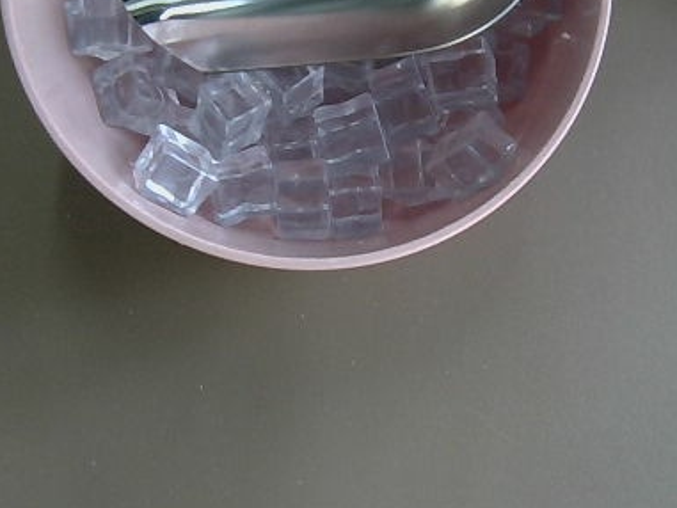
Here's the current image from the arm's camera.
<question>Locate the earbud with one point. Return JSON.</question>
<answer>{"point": null}</answer>
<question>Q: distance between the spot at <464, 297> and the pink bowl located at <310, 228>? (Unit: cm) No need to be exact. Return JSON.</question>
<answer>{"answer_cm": 9}</answer>
